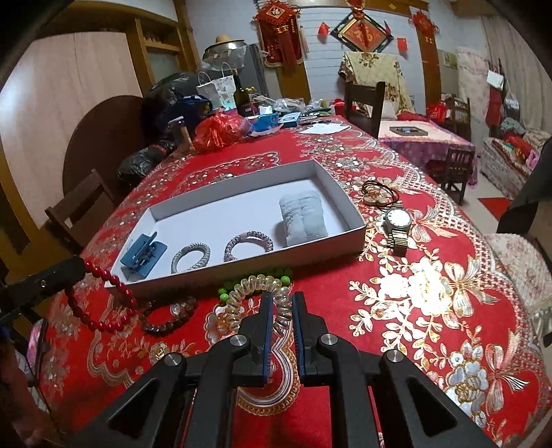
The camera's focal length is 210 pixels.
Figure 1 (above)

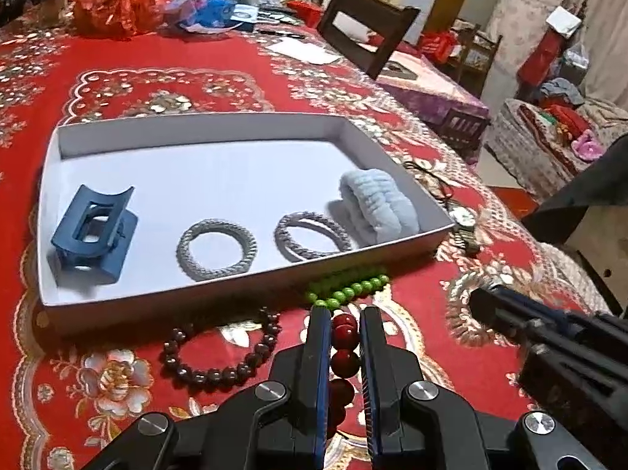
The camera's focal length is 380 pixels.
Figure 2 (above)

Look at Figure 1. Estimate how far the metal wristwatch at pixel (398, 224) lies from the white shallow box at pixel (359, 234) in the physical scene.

Somewhere around 6.5 centimeters.

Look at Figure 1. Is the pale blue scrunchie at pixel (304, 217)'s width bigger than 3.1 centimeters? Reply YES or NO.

YES

